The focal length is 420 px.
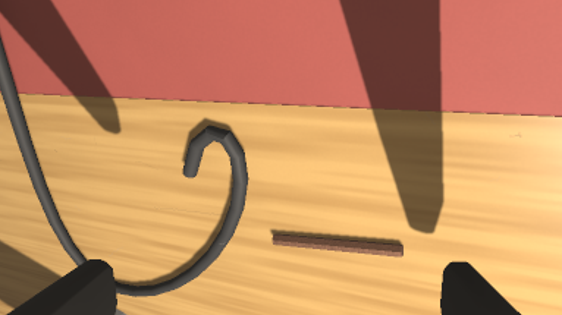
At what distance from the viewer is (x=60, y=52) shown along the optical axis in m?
0.149

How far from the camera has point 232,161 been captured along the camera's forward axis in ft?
0.443

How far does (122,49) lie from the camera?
137 mm

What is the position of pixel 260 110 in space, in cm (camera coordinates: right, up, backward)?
(-0.6, 1.4, -12.6)

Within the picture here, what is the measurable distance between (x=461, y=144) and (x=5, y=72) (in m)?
0.162

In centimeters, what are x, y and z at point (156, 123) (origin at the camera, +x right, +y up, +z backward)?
(-4.3, 1.2, -14.8)

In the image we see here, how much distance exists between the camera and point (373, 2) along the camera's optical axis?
9.6 cm

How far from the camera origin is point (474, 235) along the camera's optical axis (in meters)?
0.117

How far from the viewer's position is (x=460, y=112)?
101 mm

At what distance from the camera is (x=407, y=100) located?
10.5cm

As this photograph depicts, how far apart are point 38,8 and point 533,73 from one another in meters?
0.149

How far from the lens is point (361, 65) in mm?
105

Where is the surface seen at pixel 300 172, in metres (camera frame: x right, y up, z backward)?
(0.006, -0.004, -0.132)

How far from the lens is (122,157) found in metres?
0.166
